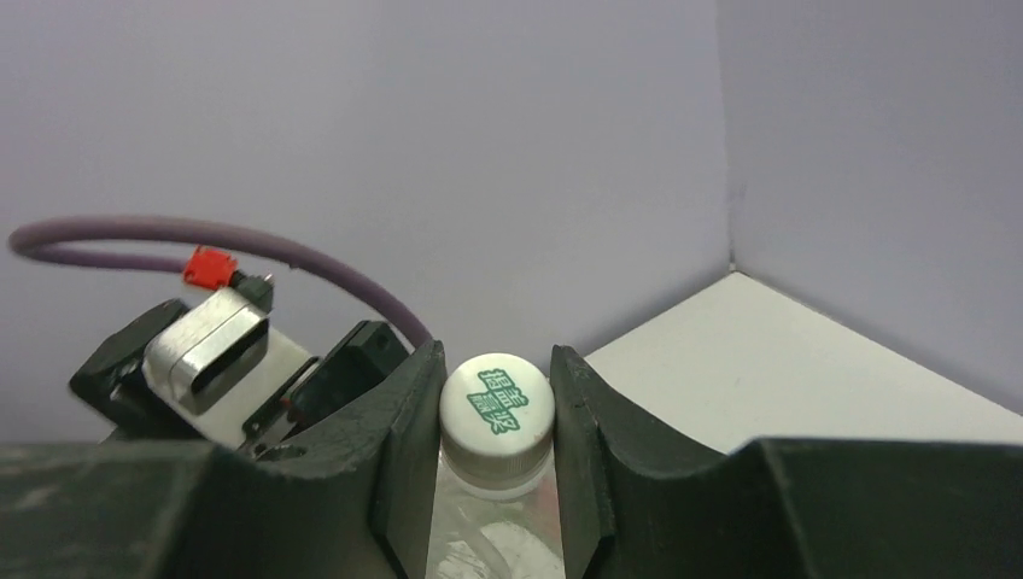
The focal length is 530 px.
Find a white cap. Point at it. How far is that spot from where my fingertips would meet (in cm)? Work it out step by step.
Where the fingertips would meet: pixel (496, 353), depth ≈ 14.9 cm
White cap: pixel (495, 395), depth ≈ 13.1 cm
Ahead = object depth − fingertip depth = 13.1 − 14.9 = -1.8 cm
Right of the fingertips ≈ 0.0 cm
Down from the fingertips ≈ 0.8 cm
Total distance = √(ahead² + right² + down²) = √((-1.8)² + 0.0² + 0.8²) = 2.0 cm
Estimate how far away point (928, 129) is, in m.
0.551
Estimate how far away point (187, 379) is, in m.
0.201
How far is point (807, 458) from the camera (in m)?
0.033
